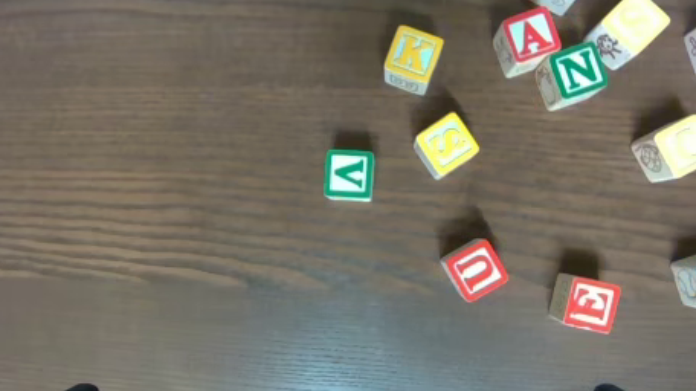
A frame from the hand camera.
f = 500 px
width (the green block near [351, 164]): 3.0 centimeters
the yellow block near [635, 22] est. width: 3.0 centimeters
